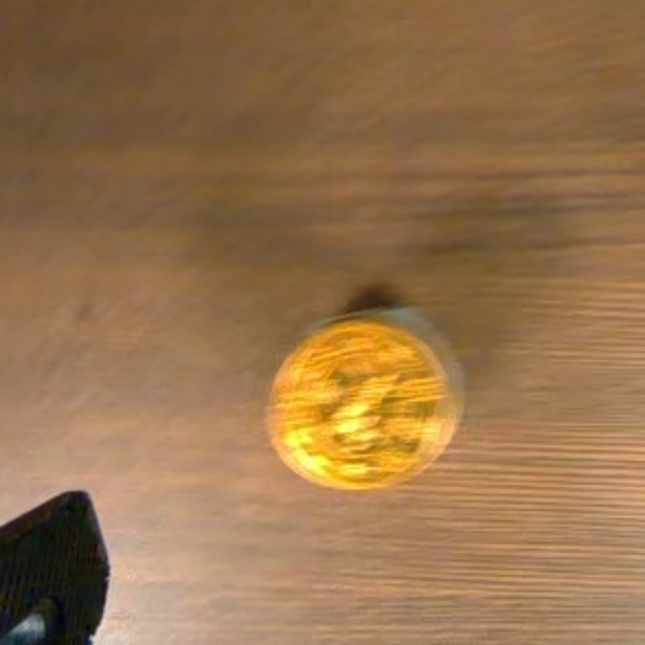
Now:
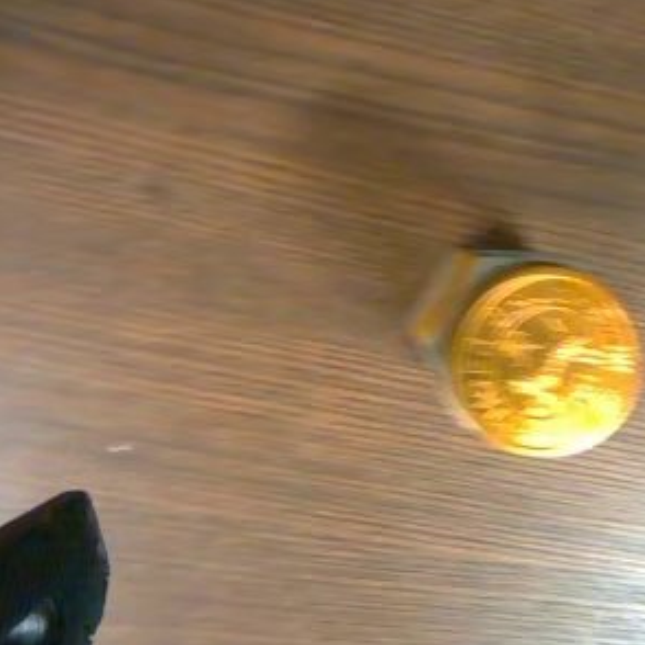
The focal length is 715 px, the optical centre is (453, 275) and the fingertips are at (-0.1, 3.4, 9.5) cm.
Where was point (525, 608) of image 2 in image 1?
[472, 639]
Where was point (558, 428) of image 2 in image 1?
[380, 459]
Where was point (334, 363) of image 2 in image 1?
[253, 432]
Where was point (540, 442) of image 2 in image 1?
[367, 474]
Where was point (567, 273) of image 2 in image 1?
[365, 322]
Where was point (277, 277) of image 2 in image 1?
[192, 366]
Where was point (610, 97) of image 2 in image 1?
[452, 154]
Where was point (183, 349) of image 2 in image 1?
[128, 440]
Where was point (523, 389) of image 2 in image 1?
[342, 429]
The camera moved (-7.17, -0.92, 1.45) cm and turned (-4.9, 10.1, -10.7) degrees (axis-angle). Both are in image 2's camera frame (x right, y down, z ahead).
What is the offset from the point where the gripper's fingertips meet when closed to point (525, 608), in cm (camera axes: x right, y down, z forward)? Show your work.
In image 1: (472, 639)
Lens distortion: small
With the camera's turn undone = (472, 639) rotated by (4.9, -10.1, 10.7) degrees = (286, 557)
Shift in x = 286 - 525 = -239 px
Pixels from centre = 286 - 453 = -167 px
Depth = (focal length * move right - pixels from centre * move ahead) / shift = (715 * (-7.17) - (-167) * 1.45) / (-239) = (-5126.55 - (-242.15)) / (-239) = -4884.4 / (-239) = 20.4 cm
Right of the camera = (x - centre x) * depth / focal length = (525 - 453) * 20.4 / 715 = 2.1 cm
Down from the camera = (y - centre y) * depth / focal length = (608 - 275) * 20.4 / 715 = 9.5 cm
Offset = (right, down, depth) - fingertips = (2.1, 9.5, 20.4) - (-0.1, 3.4, 9.5) = (2.2, 6.1, 10.9) cm
Between the fingers? no
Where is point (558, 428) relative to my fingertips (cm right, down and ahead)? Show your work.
In image 1: (380, 459)
Lens distortion: small
With the camera's turn undone = (380, 459) rotated by (4.9, -10.1, 10.7) degrees = (224, 372)
Shift in x = 224 - 558 = -334 px
Pixels from centre = 224 - 453 = -229 px
Depth = (focal length * move right - pixels from centre * move ahead) / shift = (715 * (-7.17) - (-229) * 1.45) / (-334) = (-5126.55 - (-332.05)) / (-334) = -4794.5 / (-334) = 14.4 cm
Right of the camera = (x - centre x) * depth / focal length = (558 - 453) * 14.4 / 715 = 2.1 cm
Down from the camera = (y - centre y) * depth / focal length = (428 - 275) * 14.4 / 715 = 3.1 cm
Offset = (right, down, depth) - fingertips = (2.1, 3.1, 14.4) - (-0.1, 3.4, 9.5) = (2.2, -0.3, 4.9) cm
Between the fingers? no
